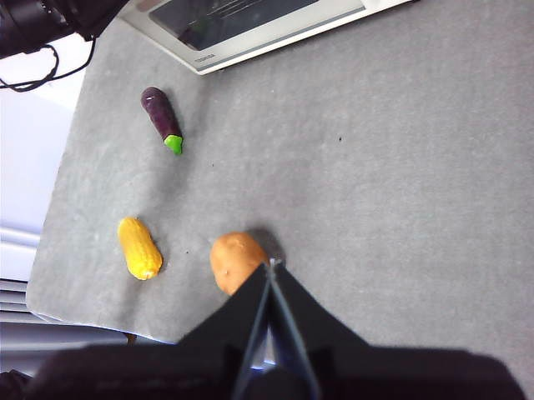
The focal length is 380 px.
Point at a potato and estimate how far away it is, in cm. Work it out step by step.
Pixel: (231, 260)
Opposite edges: (214, 276), (254, 240)
Apparent size = sqrt((254 - 214)**2 + (276 - 240)**2) = 54 px
Actual size ~ 6.3 cm
Distance from the camera = focal length * actual size / apparent size = 380 * 6.3 / 54 = 44.3 cm
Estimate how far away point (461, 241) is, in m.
0.34
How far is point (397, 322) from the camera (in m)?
0.35
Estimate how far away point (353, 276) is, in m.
0.39
